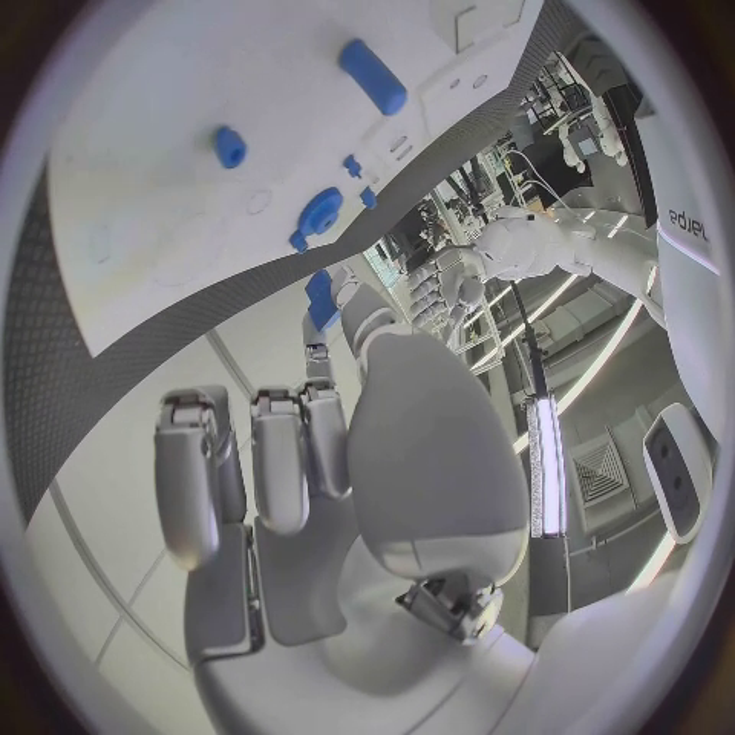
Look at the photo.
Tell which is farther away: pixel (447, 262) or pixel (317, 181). Pixel (447, 262)
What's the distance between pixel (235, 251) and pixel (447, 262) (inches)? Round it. ~12 inches
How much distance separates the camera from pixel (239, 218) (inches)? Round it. ~5 inches
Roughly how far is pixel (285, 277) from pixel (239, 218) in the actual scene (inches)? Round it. ~9 inches
